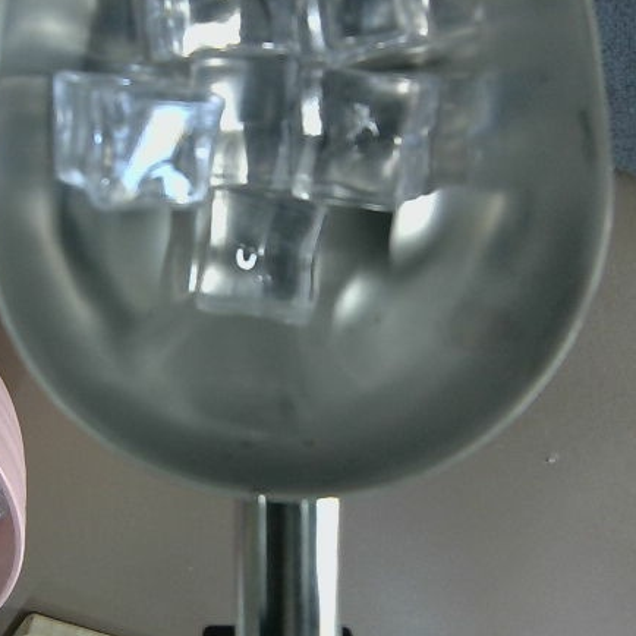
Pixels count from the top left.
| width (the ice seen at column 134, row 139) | 2.4 cm |
